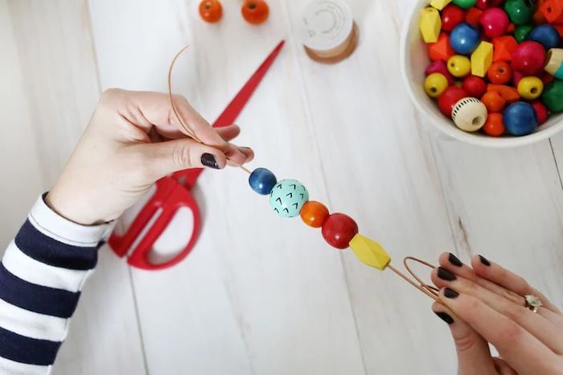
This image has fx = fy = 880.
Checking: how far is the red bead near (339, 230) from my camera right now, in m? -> Its depth is about 0.540 m.
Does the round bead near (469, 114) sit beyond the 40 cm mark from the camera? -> yes
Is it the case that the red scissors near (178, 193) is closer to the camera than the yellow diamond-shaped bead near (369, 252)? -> no
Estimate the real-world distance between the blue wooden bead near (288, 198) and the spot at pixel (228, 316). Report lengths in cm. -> Just about 16.3 cm.
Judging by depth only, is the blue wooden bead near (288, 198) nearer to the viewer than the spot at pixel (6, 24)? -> yes
